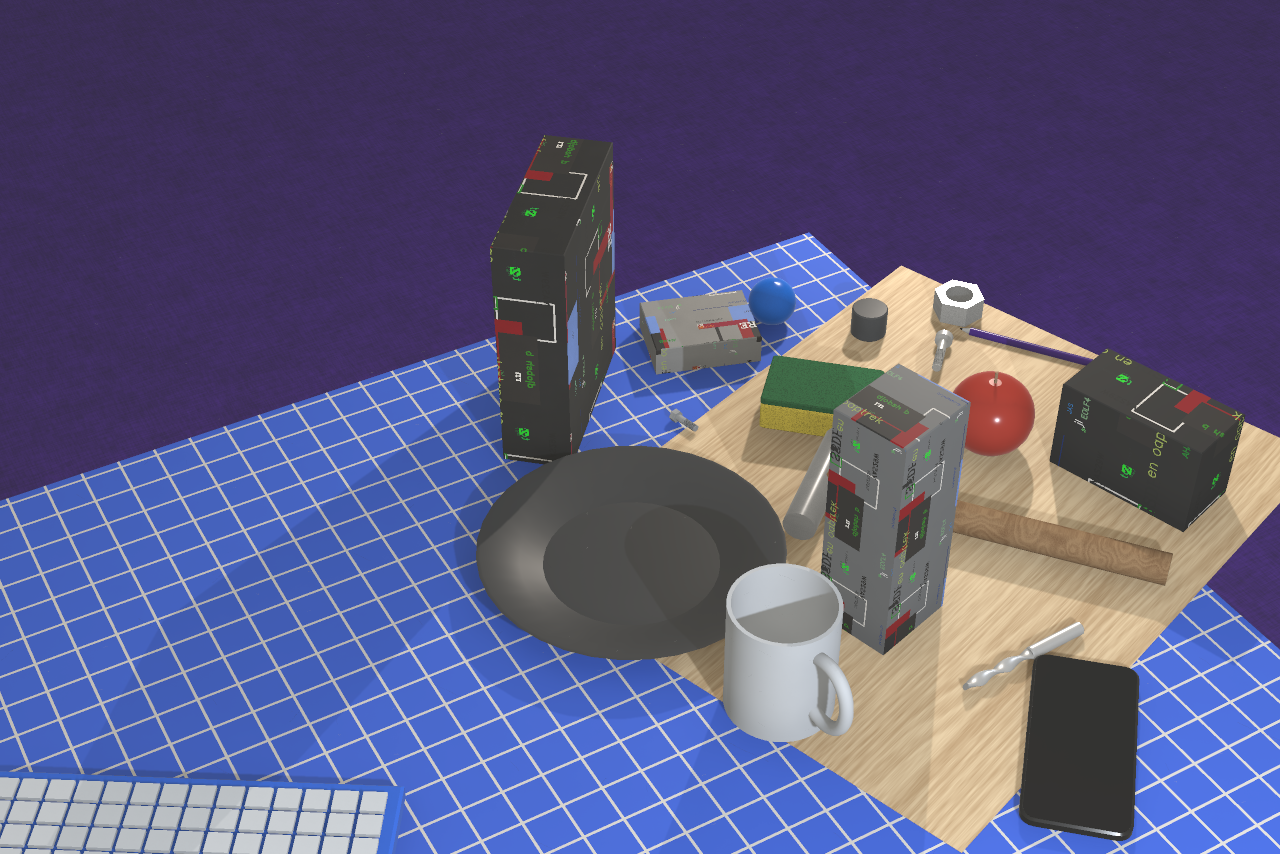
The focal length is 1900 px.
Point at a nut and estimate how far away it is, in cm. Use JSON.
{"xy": [958, 303], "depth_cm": 166.7}
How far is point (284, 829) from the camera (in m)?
1.232
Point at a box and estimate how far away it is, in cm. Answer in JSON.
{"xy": [893, 503], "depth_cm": 128.1}
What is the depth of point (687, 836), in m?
1.248
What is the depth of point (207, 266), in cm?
314.7
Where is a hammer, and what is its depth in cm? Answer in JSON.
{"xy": [994, 530], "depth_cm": 144.5}
